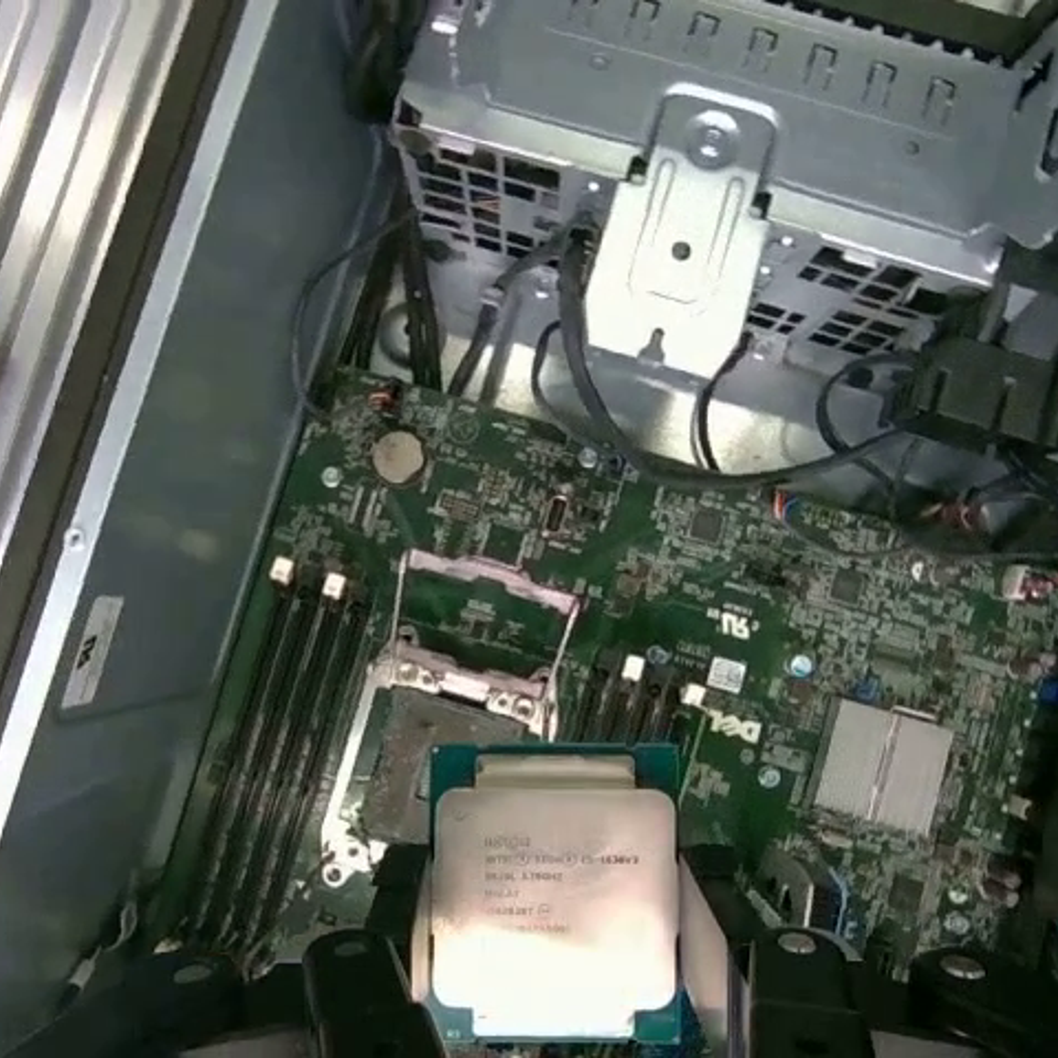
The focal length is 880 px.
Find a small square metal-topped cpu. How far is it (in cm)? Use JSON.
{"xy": [554, 898], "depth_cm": 15.2}
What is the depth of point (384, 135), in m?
0.34
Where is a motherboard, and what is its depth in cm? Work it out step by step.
Pixel: (477, 578)
Endpoints: (235, 649), (1015, 879)
Size in the image = √((1015 - 235)² + (879 - 649)²) = 813 px
True size ≈ 30.7 cm
Depth = focal length × true size / size in the image = 880 × 30.7 / 813 = 33.2 cm
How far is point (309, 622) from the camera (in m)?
0.34
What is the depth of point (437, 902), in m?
0.15
